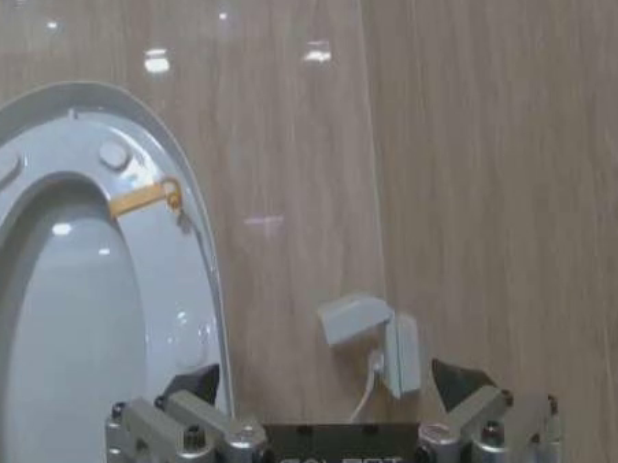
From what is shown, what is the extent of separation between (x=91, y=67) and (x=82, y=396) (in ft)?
1.614

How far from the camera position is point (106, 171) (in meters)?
0.543

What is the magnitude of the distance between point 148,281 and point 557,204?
1.357 ft

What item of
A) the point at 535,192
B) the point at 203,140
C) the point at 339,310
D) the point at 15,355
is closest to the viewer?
the point at 535,192

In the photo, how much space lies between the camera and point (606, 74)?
327 millimetres

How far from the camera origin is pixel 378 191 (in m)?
0.858

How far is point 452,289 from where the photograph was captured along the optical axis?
0.613 meters

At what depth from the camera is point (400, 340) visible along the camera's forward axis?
2.366ft

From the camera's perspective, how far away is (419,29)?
2.187ft

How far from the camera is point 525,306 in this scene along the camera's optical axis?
45.0cm

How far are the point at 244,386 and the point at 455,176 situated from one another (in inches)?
17.89

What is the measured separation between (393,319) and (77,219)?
0.485m

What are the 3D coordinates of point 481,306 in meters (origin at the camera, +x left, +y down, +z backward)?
(-0.211, 0.068, -0.541)

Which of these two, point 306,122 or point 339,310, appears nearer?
point 339,310

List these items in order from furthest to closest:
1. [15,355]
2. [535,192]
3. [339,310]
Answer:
[339,310]
[15,355]
[535,192]

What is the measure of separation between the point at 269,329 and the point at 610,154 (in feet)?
1.922

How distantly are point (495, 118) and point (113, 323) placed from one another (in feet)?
1.570

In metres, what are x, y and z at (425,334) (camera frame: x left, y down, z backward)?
(-0.188, 0.125, -0.719)

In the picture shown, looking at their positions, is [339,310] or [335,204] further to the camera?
[335,204]

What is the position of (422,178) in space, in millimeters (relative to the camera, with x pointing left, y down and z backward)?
(-177, -63, -696)

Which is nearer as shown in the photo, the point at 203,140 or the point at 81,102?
the point at 81,102

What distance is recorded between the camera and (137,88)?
82.7 centimetres

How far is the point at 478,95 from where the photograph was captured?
20.11 inches
